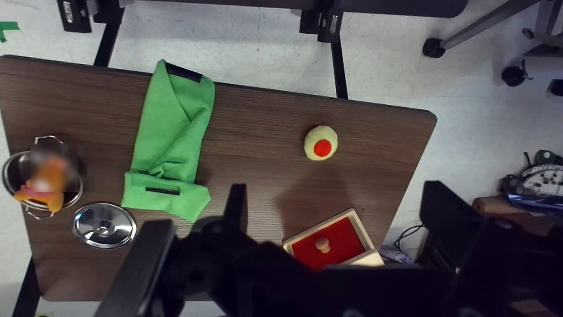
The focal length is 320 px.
Okay, the spot at (x=471, y=16) versus the spot at (x=9, y=217): which one's closer to the camera? Reply in plain English.
Answer:
The nearer to the camera, of the spot at (x=471, y=16) and the spot at (x=9, y=217), is the spot at (x=471, y=16).
What's the straight distance from the spot at (x=480, y=119) over to the spot at (x=471, y=16)? [metres] Reply in plain English.
Answer:
The straight-line distance between the spot at (x=480, y=119) and the spot at (x=471, y=16) is 0.42m.
Measure the straight-line distance from the spot at (x=471, y=99) to the spot at (x=445, y=48). [metres] Reply in plain English.
Answer:
The spot at (x=471, y=99) and the spot at (x=445, y=48) sit about 0.29m from each other.
I want to know how far the spot at (x=9, y=217) is from the spot at (x=272, y=102). [metres] Reply in plain English.
Answer:
The real-world distance between the spot at (x=9, y=217) and the spot at (x=272, y=102) is approximately 1.38m.
Which is the far one, the spot at (x=445, y=48) or the spot at (x=480, y=119)? Reply in plain English.
Answer:
Ranking the spot at (x=445, y=48) and the spot at (x=480, y=119) by depth, the farther comes out as the spot at (x=480, y=119).
Distance of the spot at (x=410, y=191) from the lens? [metres] Reply in plain English.
Answer:
Seen from the camera, the spot at (x=410, y=191) lies at a depth of 1.45m.
distance from camera to the spot at (x=272, y=102)? [metres] Reply in plain English.
Answer:
Along the camera's viewing axis, the spot at (x=272, y=102) is 0.47m out.
Find the depth of the spot at (x=471, y=99). [metres] Reply in plain English.
Answer:
The spot at (x=471, y=99) is at a depth of 1.26m.
